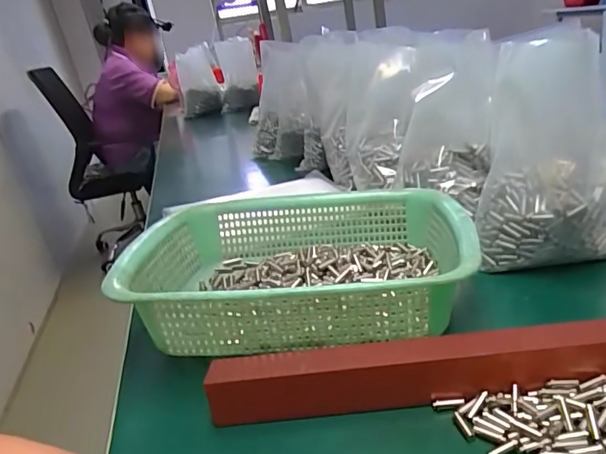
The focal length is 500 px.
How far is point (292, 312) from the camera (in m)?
0.428
